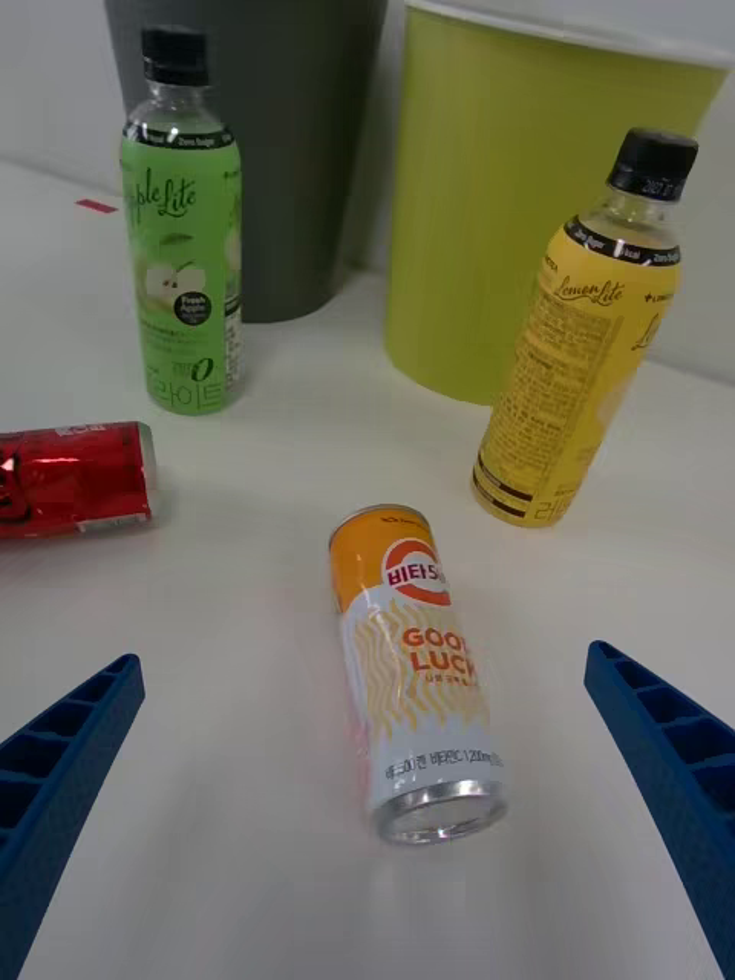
How far should the jaws open to grab the orange can?
[1] 8.5 cm [2] 4.9 cm
2
Need depth of the orange can from the camera.
[1] 22.0 cm [2] 11.8 cm
1
Actual length of the orange can, please.
[1] 6.7 cm [2] 3.2 cm [3] 13.9 cm
3
